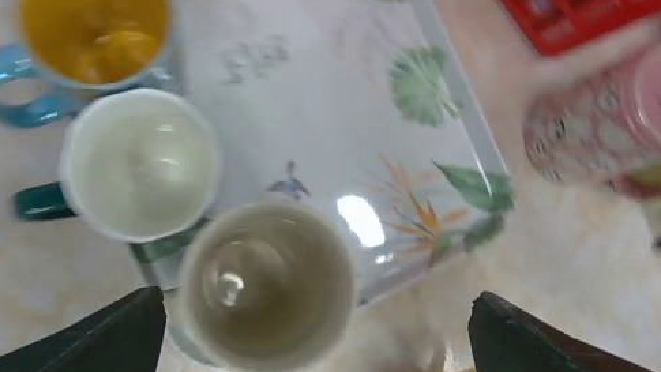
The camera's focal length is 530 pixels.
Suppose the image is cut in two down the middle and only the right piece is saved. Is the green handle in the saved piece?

no

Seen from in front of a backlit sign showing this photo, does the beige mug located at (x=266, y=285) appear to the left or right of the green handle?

right

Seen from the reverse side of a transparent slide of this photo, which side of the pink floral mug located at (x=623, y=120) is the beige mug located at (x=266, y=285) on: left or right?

right

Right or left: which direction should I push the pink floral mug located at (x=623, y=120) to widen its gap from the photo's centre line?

right

